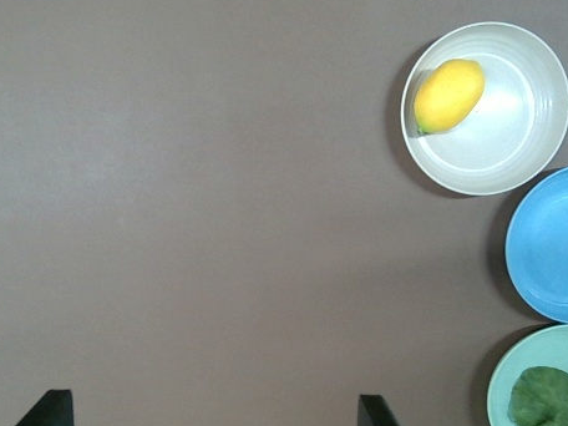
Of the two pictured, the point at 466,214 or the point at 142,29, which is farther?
the point at 466,214

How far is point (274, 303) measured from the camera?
2.011ft

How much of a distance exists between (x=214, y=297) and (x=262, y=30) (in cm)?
33.1

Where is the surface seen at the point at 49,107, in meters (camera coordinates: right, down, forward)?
(-0.287, -0.129, 0.575)

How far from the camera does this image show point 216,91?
0.59m

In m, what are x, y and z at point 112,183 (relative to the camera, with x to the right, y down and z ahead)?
(-0.213, -0.036, 0.587)

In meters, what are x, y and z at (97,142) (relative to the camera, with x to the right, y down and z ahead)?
(-0.229, -0.087, 0.582)

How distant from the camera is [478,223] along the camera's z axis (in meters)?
0.62

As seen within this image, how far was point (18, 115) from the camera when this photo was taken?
0.57m

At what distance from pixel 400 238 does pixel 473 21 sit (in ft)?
0.89

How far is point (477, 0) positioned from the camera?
60.0 cm

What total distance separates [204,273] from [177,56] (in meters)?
0.27

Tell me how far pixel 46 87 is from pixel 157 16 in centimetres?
16.0

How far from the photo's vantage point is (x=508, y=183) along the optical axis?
0.60 metres

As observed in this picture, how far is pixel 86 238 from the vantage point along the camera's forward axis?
1.937 feet

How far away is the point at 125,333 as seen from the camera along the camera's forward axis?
0.60 m

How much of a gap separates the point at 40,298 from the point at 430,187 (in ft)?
1.69

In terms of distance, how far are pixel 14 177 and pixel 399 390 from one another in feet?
1.85

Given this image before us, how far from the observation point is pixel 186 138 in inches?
23.17
